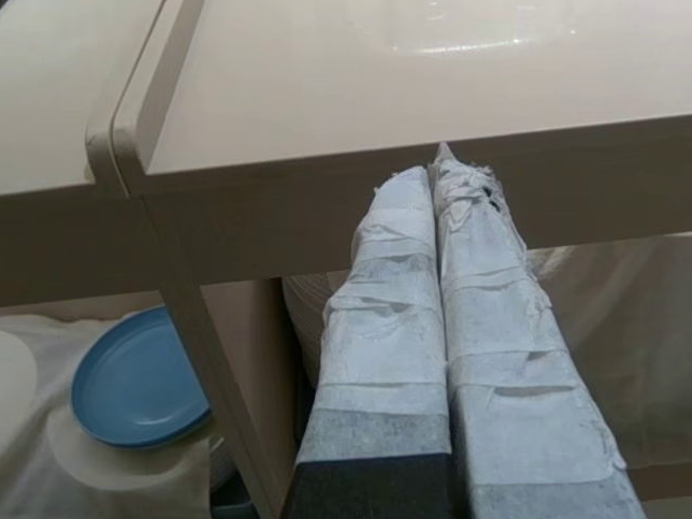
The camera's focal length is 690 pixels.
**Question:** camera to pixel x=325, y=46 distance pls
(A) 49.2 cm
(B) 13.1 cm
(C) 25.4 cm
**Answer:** A

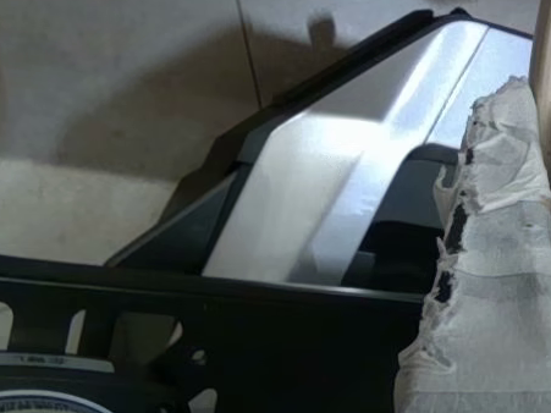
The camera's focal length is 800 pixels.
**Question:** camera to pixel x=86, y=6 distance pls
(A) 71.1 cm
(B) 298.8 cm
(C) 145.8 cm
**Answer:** A

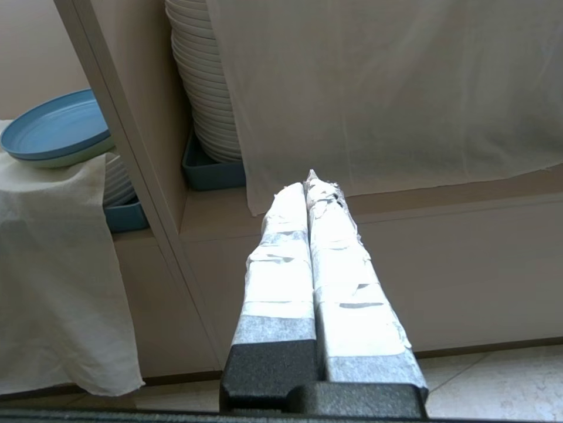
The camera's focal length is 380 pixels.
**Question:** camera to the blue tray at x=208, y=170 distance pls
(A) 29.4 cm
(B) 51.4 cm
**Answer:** B

